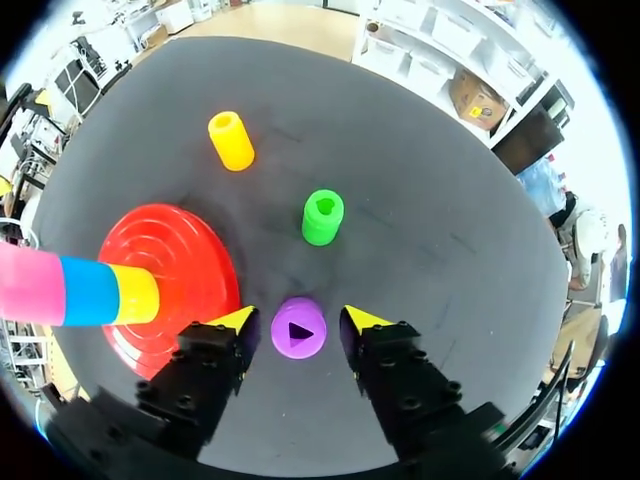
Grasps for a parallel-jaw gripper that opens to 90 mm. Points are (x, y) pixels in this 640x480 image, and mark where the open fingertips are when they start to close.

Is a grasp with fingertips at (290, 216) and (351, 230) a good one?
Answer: Yes

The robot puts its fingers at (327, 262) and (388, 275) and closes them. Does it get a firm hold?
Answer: No

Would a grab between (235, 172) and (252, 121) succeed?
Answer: Yes

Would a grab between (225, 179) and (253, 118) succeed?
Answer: Yes

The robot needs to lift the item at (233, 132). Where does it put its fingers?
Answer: [[208, 159], [258, 133]]

